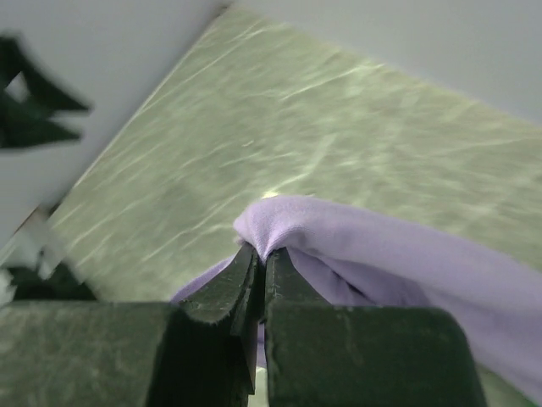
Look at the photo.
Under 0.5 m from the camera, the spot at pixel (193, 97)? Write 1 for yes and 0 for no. 0
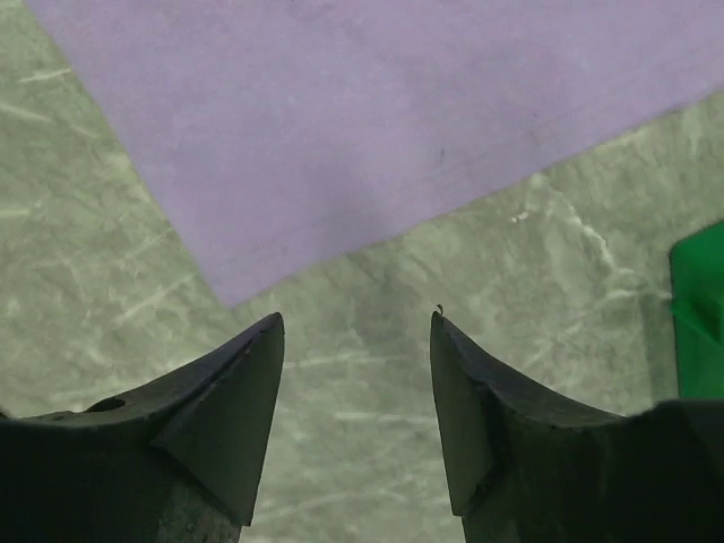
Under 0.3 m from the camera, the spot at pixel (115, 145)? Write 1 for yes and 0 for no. 1
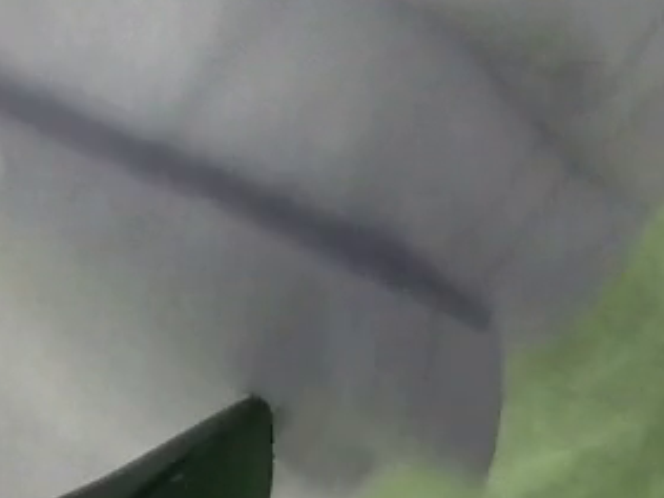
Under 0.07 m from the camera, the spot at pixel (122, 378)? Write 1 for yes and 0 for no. 0
